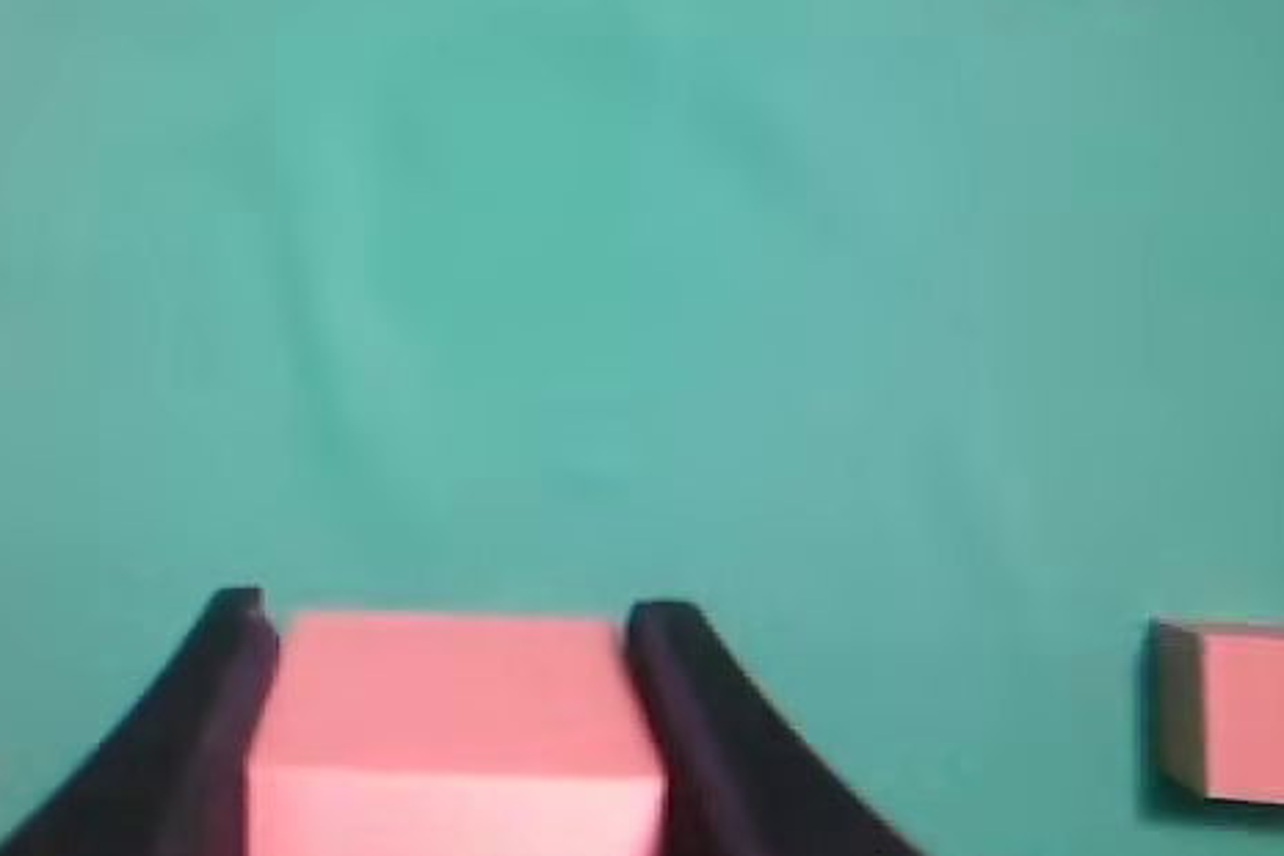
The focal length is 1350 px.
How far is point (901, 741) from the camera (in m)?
0.301
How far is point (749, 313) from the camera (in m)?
0.317
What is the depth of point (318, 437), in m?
0.331
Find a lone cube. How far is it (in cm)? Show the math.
Position in the image: (1238, 711)
Opposite edges: (1239, 625), (1239, 807)
Apparent size = 807 − 625 = 182 px
Physical size ≈ 3.5 cm
Distance from the camera = focal length × physical size ÷ apparent size = 1350 × 3.5 ÷ 182 = 26.0 cm
